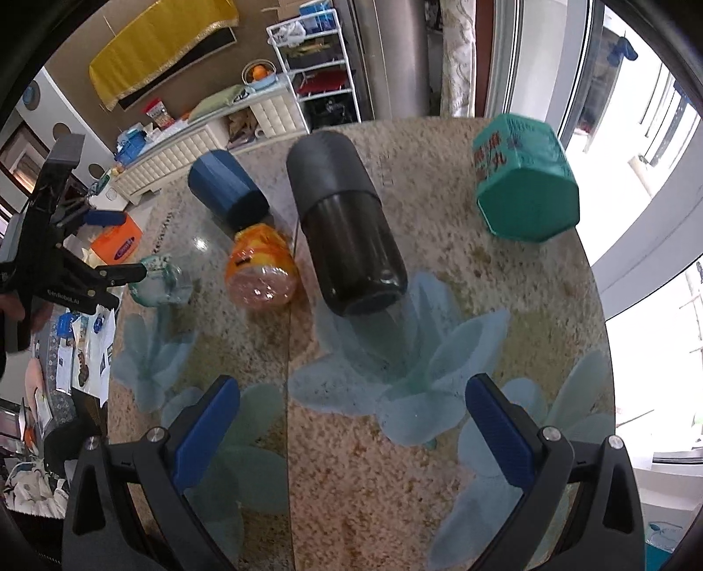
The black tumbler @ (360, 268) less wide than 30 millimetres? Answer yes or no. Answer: No.
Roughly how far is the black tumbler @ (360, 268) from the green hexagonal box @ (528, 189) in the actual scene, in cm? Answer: 15.4
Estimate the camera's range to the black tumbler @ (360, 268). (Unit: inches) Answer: 7.4
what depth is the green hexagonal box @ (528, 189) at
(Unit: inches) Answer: 6.8
